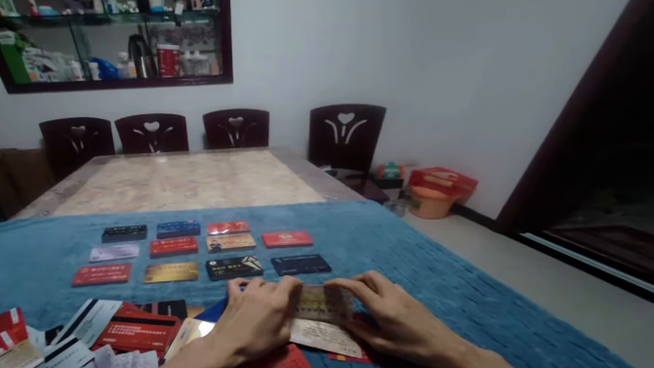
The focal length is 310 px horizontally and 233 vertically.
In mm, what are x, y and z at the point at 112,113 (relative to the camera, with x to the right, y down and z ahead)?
(-1226, -584, 1606)

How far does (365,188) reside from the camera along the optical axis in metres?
2.163

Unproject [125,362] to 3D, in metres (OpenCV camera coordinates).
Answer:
(-0.200, 0.248, 0.245)

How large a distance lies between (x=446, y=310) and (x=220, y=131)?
5.760ft

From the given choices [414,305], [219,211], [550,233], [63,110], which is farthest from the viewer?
[550,233]

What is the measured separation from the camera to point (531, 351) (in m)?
0.404

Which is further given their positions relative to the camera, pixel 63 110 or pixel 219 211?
pixel 63 110

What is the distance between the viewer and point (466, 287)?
513 millimetres

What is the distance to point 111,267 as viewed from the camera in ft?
1.344

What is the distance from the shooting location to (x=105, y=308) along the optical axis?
0.312 metres

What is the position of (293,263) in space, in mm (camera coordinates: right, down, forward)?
(-51, 174, 505)

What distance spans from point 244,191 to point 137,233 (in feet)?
1.241

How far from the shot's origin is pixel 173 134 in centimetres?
173.4

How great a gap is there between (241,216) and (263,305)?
407 mm

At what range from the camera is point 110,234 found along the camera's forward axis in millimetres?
510

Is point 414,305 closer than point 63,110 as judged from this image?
Yes

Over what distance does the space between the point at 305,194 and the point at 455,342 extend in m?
0.605

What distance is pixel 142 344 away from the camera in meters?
0.271

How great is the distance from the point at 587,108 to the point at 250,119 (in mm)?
1506

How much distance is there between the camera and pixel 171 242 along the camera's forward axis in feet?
1.681

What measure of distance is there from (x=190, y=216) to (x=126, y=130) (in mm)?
1430

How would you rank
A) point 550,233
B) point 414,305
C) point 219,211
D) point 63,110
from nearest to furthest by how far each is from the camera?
point 414,305 < point 219,211 < point 63,110 < point 550,233

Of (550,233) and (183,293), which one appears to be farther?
(550,233)
